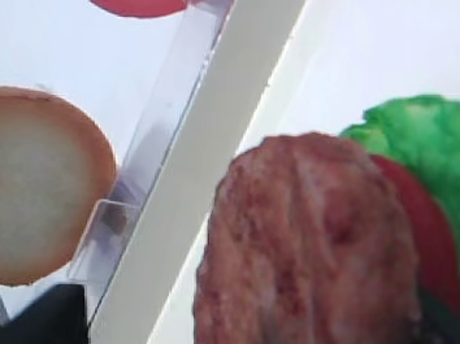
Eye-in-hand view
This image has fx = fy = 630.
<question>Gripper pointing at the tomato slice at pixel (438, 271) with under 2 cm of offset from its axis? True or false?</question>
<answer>False.</answer>
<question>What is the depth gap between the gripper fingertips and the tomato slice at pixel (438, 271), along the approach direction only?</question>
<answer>17 mm.</answer>
